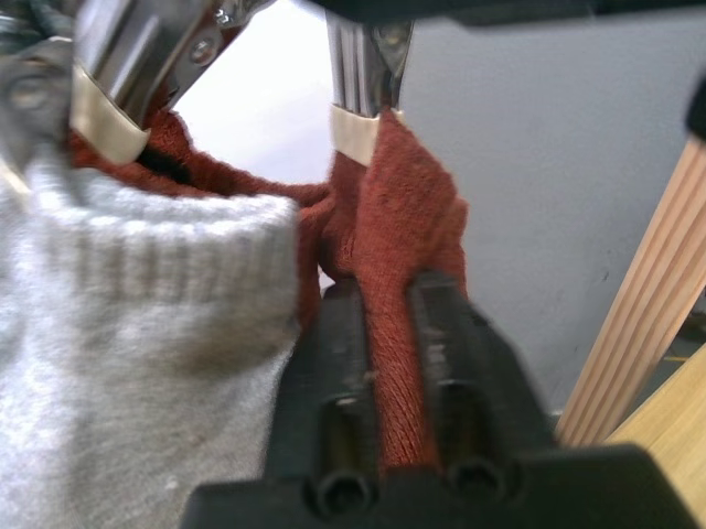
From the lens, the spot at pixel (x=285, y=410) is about 7 centimeters away.
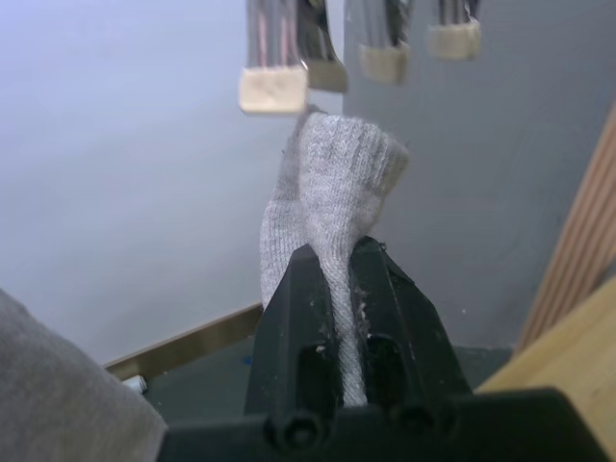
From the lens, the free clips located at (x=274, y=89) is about 12 centimeters away.
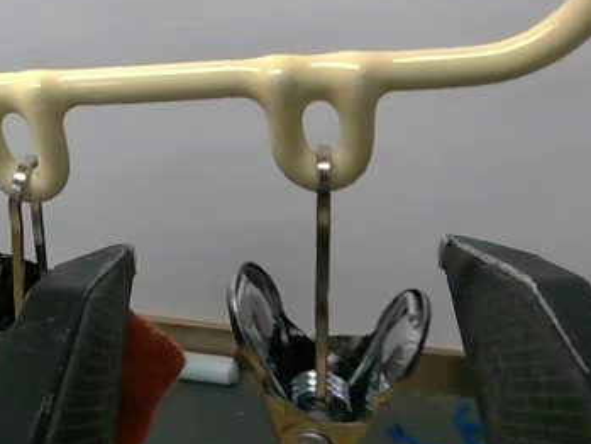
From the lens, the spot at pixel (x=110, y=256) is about 10 centimeters away.
